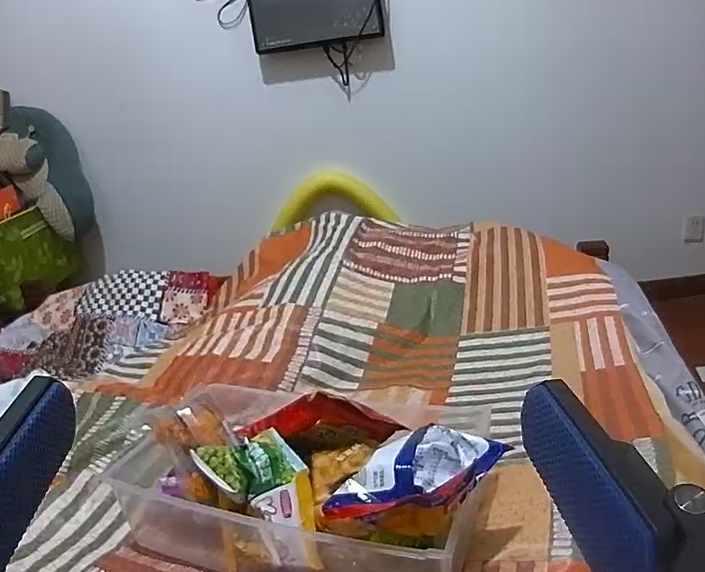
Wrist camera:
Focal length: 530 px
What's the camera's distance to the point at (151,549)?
Maybe 0.370 m.
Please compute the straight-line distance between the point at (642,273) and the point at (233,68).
Somewhere around 1.548 m.
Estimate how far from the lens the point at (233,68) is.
Approximately 1.566 m.
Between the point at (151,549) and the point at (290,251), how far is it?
I get 0.650 m.
